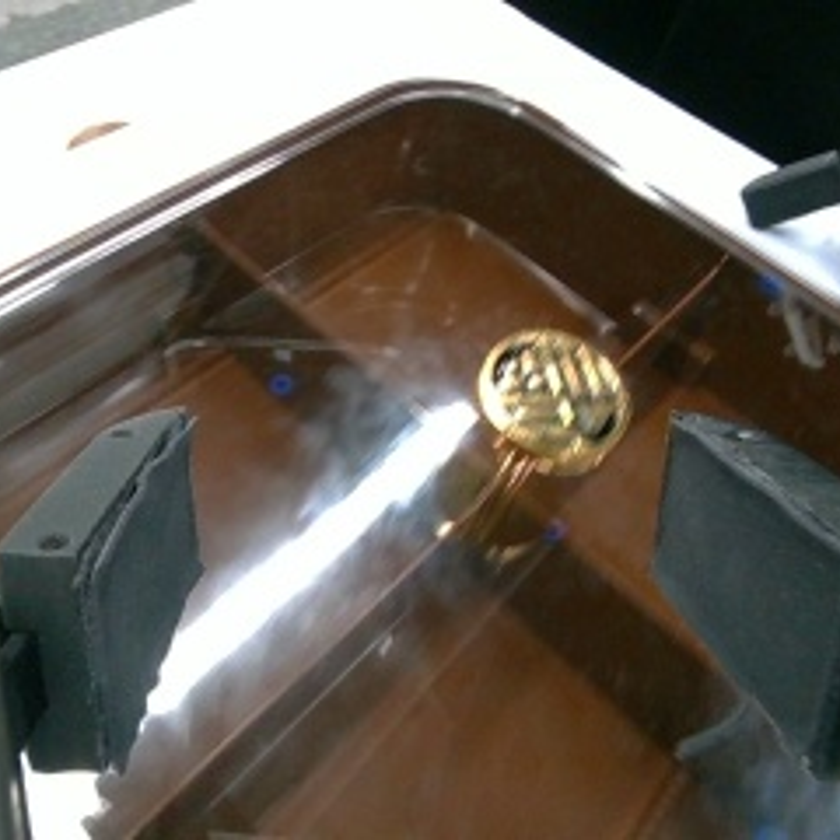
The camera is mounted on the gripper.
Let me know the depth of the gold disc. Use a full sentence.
Looking through the camera, the gold disc is about 16.1 cm away.
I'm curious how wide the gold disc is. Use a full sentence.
The real width of the gold disc is roughly 3.4 cm.
